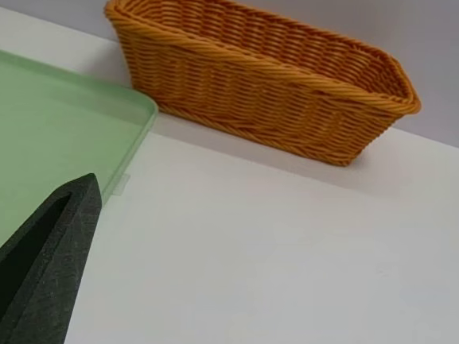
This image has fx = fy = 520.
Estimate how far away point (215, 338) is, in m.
0.284
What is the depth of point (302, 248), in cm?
38.0
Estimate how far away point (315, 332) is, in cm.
31.0
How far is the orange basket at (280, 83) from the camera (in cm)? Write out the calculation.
Physical span ~ 25.4 cm
Edges: (115, 29), (395, 119)
Span in the image = sqrt((395 - 115)**2 + (119 - 29)**2) = 294 px
Distance = focal length * physical span / span in the image = 520 * 25.4 / 294 = 44.9 cm
